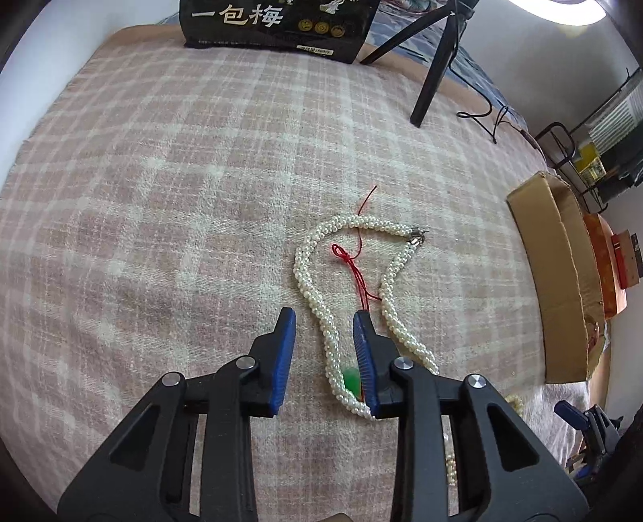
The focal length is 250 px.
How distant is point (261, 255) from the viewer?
0.466ft

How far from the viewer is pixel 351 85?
0.762 ft

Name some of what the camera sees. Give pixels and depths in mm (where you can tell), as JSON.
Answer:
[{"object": "green bead", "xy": [351, 378], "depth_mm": 131}, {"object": "thick pearl necklace", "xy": [388, 289]}, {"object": "red cord", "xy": [349, 258]}]

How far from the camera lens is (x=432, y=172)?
0.695 feet

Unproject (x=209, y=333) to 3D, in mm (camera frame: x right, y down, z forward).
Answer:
(-61, 43, 118)

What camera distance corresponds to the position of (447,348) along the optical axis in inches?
6.05

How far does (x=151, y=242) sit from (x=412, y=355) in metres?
0.179

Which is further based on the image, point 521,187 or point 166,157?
point 521,187

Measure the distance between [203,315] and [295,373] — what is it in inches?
2.35

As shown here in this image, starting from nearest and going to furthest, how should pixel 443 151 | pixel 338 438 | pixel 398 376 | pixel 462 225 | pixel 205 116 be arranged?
pixel 398 376 < pixel 338 438 < pixel 205 116 < pixel 462 225 < pixel 443 151

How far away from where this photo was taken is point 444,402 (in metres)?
0.062

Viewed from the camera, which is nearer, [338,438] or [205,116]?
[338,438]

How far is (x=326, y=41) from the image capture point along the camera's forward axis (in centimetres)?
22.0

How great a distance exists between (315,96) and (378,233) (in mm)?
151

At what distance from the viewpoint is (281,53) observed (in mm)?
226

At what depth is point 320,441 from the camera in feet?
0.373

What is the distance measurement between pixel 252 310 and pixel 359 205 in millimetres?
102

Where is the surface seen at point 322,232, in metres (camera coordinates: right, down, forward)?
(0.000, -0.013, 0.158)
